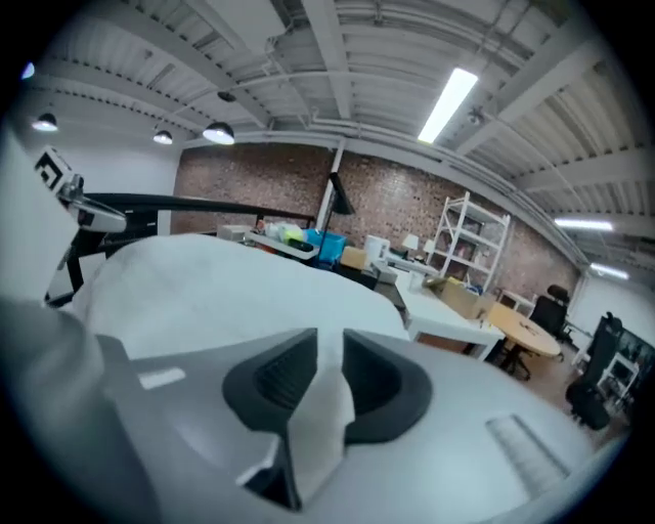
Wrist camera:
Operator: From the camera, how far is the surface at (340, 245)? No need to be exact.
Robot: 43 inches
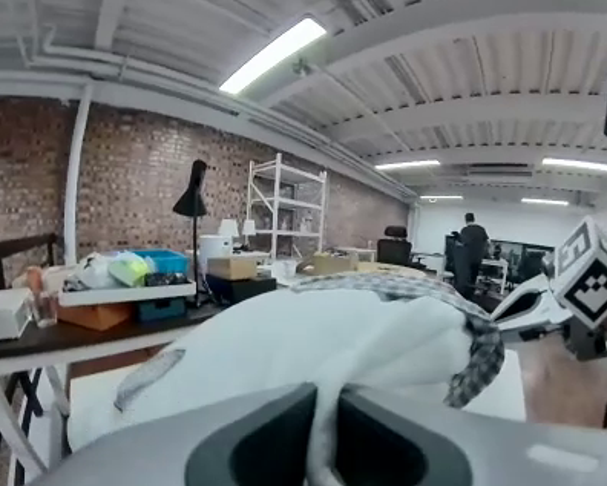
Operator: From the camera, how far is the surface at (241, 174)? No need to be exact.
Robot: 127 inches
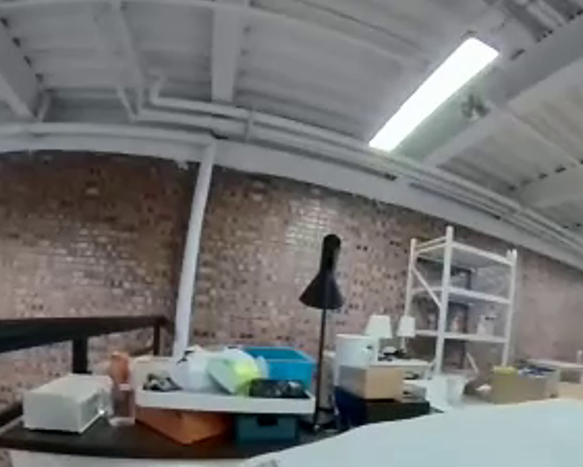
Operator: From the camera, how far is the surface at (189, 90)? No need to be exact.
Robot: 116 inches
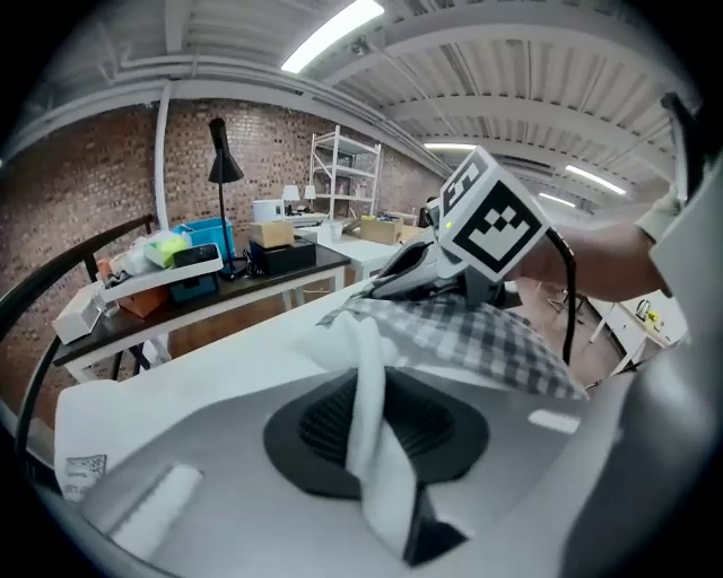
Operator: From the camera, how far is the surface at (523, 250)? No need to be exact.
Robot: 4 inches
